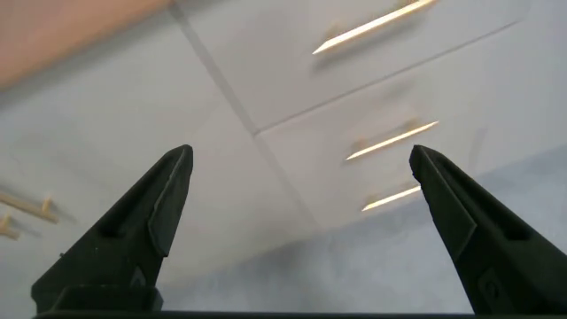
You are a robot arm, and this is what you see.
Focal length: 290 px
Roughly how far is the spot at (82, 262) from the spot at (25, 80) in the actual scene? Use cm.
Around 29.9 cm.
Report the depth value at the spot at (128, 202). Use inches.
Around 3.3 in.
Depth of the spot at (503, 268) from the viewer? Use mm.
Around 72 mm.
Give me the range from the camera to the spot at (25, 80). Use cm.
Around 27.1 cm.
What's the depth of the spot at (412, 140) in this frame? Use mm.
Around 498 mm.
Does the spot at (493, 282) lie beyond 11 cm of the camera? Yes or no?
No.
